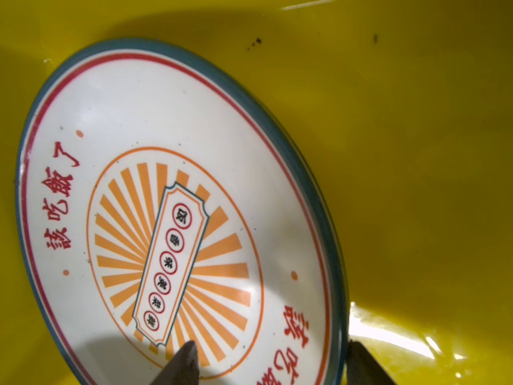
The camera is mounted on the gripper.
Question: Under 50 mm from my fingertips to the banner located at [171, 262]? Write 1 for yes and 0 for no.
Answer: 0

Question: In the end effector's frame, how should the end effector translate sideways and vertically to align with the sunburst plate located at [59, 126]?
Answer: left: 108 mm, then up: 68 mm

